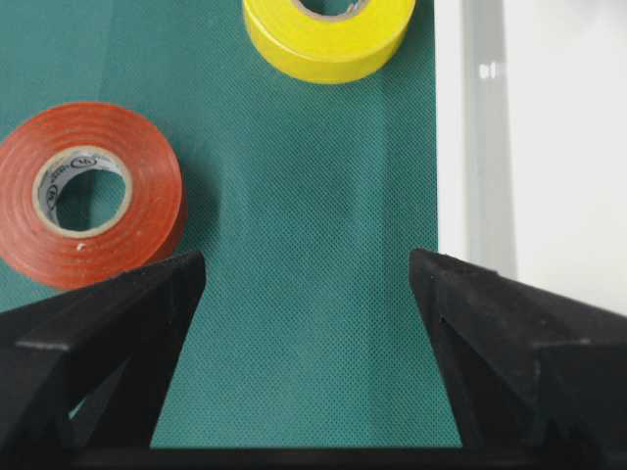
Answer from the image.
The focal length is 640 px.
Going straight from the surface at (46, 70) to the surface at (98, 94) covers 25 millimeters.
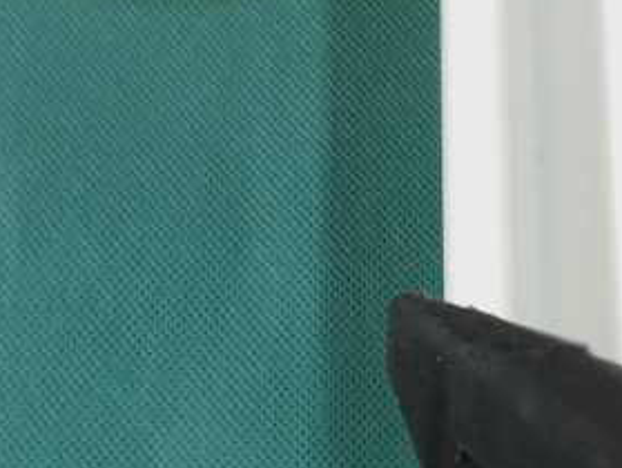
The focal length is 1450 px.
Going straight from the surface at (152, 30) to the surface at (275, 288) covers 55 millimeters.
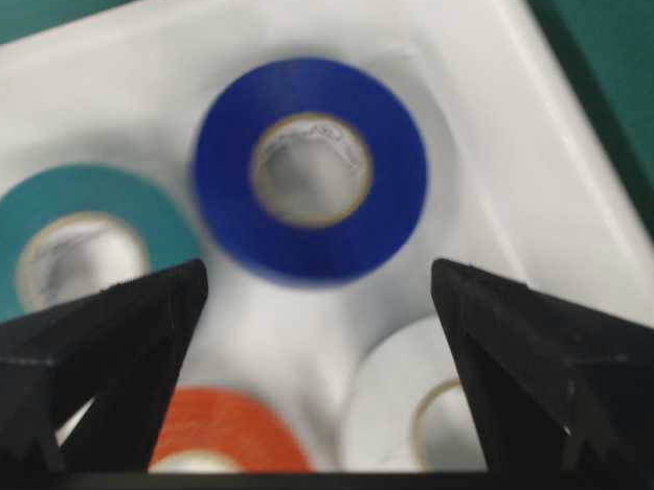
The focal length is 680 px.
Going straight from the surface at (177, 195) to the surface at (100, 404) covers 114 millimeters.
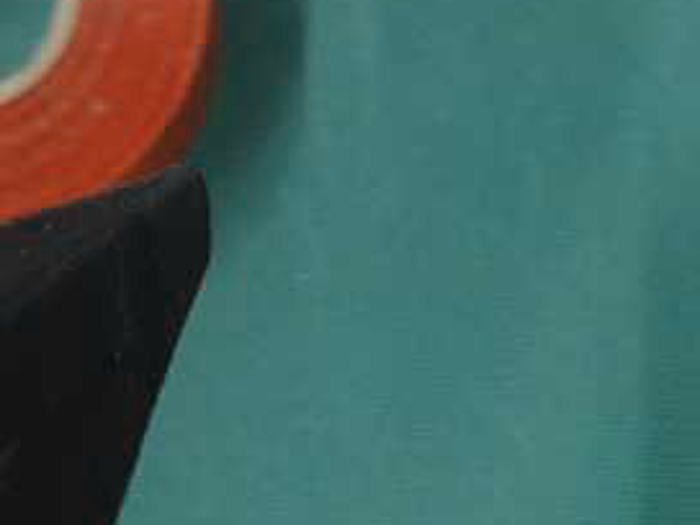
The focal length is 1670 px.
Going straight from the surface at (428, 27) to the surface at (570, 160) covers 30 millimeters.
